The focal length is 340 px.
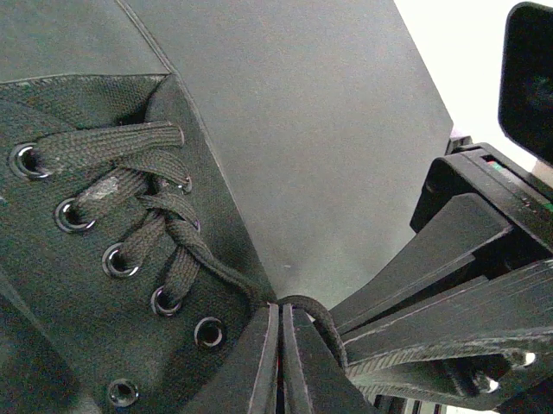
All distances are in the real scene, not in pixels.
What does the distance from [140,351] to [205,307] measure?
20mm

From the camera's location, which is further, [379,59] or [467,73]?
[467,73]

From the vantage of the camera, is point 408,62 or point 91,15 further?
point 408,62

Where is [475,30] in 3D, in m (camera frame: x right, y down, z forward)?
(0.282, -0.255, 0.476)

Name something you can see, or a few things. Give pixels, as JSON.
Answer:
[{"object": "thin black lace", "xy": [208, 260]}]

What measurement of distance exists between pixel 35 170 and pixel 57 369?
0.223 feet

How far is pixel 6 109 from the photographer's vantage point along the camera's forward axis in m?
0.080

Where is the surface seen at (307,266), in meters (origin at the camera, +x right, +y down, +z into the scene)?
(0.018, 0.035, 0.208)

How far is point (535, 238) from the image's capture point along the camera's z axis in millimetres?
96

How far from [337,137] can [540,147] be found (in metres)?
0.186

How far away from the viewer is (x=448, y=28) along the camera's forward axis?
1.608 feet

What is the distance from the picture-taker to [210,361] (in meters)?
0.093

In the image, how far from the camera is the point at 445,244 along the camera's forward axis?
103mm

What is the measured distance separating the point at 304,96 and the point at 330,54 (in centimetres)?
7.3

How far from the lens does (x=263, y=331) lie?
77 millimetres

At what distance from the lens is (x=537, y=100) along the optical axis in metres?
0.082

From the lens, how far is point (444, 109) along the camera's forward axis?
1.654 feet

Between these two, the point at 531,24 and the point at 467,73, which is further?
the point at 467,73
